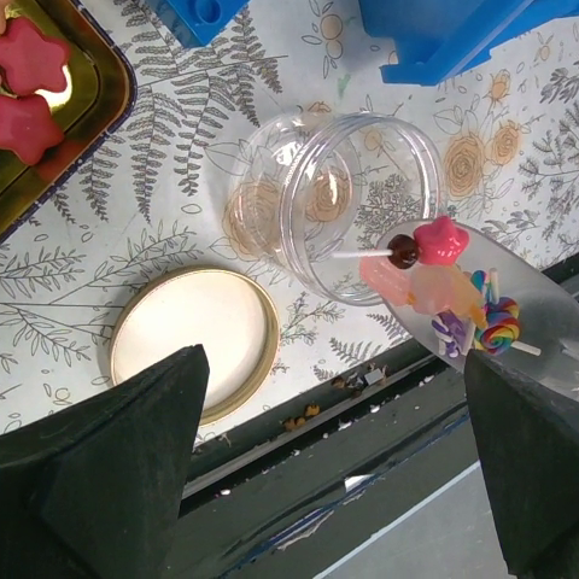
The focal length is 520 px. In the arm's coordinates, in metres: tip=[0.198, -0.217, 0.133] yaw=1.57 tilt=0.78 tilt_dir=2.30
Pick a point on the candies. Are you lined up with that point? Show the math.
Candies: at (445, 290)
Where the gripper would land if lowered straight down: (178, 255)
Error right in the image: about 0.087 m
Error up in the image: about -0.010 m
Image right, in the arm's axes = (cos(yaw), sin(yaw)) = (cos(1.57), sin(1.57)) = (0.001, 1.000)
Image up, in the arm's axes = (-sin(yaw), cos(yaw)) = (-1.000, 0.001)
Move = error right * image right + error up * image up = 0.087 * (0.001, 1.000) + (-0.010) * (-1.000, 0.001) = (0.010, 0.087) m
Goal = tip + move = (0.198, -0.217) + (0.010, 0.087) = (0.208, -0.130) m
Distance to move = sqrt(0.010^2 + 0.087^2) = 0.088 m
Lined up (within 0.02 m)? 0.088 >= 0.02, so no
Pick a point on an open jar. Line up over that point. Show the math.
Open jar: at (333, 181)
Where the gripper would land if lowered straight down: (178, 255)
Error right in the image: about 0.087 m
Error up in the image: about 0.026 m
Image right, in the arm's axes = (cos(yaw), sin(yaw)) = (cos(1.57), sin(1.57)) = (0.001, 1.000)
Image up, in the arm's axes = (-sin(yaw), cos(yaw)) = (-1.000, 0.001)
Move = error right * image right + error up * image up = 0.087 * (0.001, 1.000) + 0.026 * (-1.000, 0.001) = (-0.026, 0.087) m
Goal = tip + move = (0.198, -0.217) + (-0.026, 0.087) = (0.172, -0.130) m
Distance to move = sqrt((-0.026)^2 + 0.087^2) = 0.091 m
Lined up before the move (within 0.02 m)? 0.091 >= 0.02, so no
